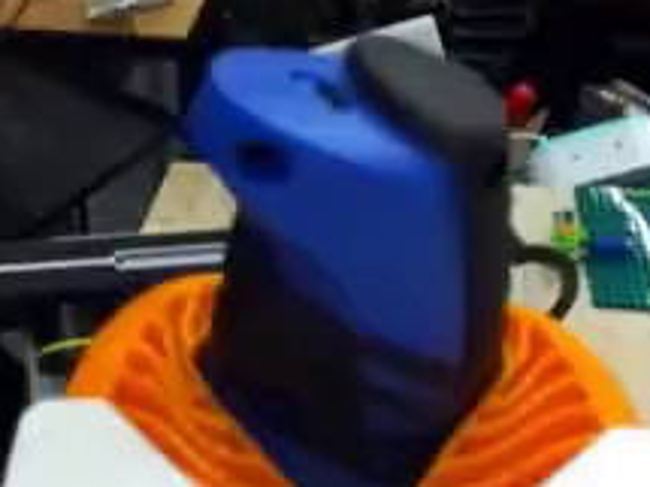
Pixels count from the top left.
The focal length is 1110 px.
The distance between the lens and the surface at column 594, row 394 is 162 millimeters.
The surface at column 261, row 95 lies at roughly 152 millimeters from the camera.
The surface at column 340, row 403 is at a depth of 165 millimeters.
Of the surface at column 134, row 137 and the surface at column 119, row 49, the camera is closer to the surface at column 134, row 137.
